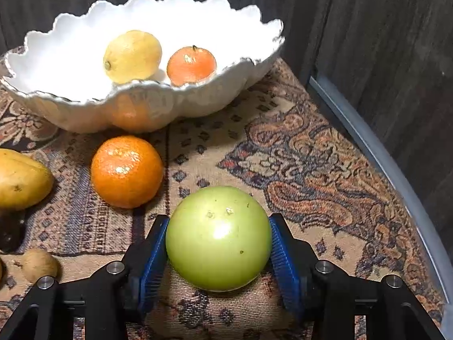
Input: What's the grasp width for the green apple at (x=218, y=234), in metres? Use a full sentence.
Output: The green apple at (x=218, y=234) is roughly 0.043 m across.
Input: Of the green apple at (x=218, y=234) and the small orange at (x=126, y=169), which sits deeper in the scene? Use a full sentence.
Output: Depth comparison of the green apple at (x=218, y=234) and the small orange at (x=126, y=169): the farther is the small orange.
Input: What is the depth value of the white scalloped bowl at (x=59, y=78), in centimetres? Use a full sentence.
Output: Along the camera's viewing axis, the white scalloped bowl at (x=59, y=78) is 22.3 cm out.
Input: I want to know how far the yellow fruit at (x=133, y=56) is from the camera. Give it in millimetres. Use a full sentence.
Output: The yellow fruit at (x=133, y=56) has a depth from the camera of 192 mm.
